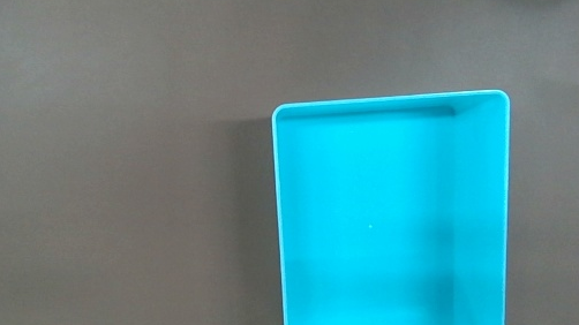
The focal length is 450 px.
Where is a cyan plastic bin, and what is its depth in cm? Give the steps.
Location: (391, 183)
Opposite edges: (280, 248), (505, 235)
Size in pixels = sqrt((505 - 280)**2 + (248 - 235)**2) = 225 px
Physical size ~ 25.7 cm
Distance from the camera = focal length * physical size / size in pixels = 450 * 25.7 / 225 = 51.4 cm
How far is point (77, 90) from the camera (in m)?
0.56
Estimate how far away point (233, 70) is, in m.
0.55
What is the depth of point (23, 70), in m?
0.56
